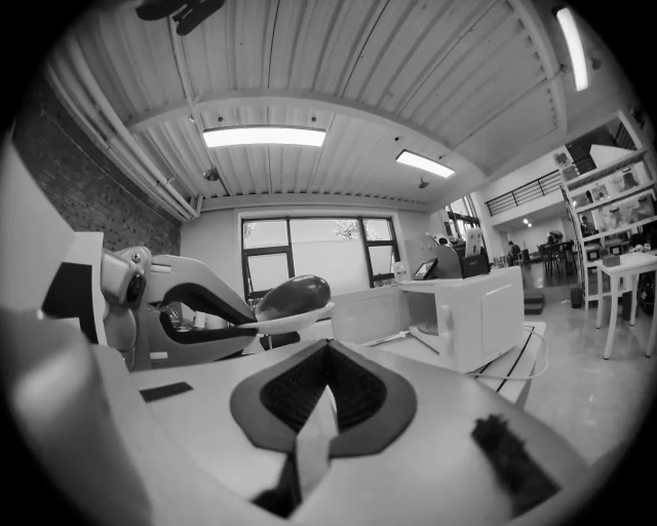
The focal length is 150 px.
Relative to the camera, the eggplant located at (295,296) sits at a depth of 0.14 m.
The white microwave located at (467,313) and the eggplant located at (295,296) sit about 0.40 m from each other.
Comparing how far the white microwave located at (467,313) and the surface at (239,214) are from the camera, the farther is the surface at (239,214).
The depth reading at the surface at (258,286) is 2.61 m.
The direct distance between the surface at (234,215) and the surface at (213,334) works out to 2.94 m.
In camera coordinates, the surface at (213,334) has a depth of 0.11 m.
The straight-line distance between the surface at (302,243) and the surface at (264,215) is 0.89 m.
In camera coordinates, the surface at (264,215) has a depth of 2.65 m.
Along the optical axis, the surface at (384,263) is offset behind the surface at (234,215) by 0.82 m.
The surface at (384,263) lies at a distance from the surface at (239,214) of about 3.03 m.
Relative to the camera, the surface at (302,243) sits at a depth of 2.87 m.
